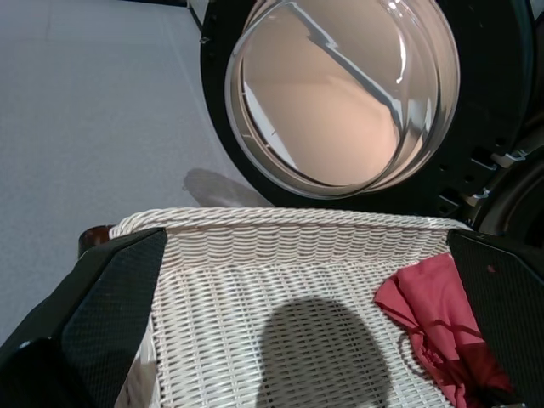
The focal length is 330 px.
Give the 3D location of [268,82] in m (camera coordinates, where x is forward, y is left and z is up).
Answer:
(0.432, 0.004, 0.168)

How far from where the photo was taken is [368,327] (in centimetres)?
33.9

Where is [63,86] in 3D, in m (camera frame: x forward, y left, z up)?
(1.001, 0.640, 0.383)

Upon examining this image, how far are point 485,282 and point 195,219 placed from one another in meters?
0.210

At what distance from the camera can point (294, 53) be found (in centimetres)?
39.7

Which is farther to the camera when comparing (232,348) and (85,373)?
(232,348)

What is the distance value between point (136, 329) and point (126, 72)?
1.238m

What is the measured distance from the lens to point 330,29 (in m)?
0.363

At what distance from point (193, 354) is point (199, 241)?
0.090 meters

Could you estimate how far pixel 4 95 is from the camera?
919 millimetres

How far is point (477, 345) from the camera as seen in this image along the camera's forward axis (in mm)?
316

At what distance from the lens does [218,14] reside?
44.0 cm

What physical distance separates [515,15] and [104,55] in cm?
124.9

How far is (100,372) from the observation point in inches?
2.76

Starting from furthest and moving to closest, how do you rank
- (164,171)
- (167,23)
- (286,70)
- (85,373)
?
(167,23), (164,171), (286,70), (85,373)

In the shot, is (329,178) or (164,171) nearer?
(329,178)

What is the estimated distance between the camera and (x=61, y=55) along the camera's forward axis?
3.611ft

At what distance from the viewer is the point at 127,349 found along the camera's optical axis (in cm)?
8.3

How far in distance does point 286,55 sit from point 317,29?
4.9cm

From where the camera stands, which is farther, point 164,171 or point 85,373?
point 164,171

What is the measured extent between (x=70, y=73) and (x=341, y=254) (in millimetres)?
1115

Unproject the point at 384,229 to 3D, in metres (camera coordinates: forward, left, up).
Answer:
(0.359, -0.123, -0.021)

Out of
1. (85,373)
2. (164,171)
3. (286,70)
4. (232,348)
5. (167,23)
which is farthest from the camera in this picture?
(167,23)
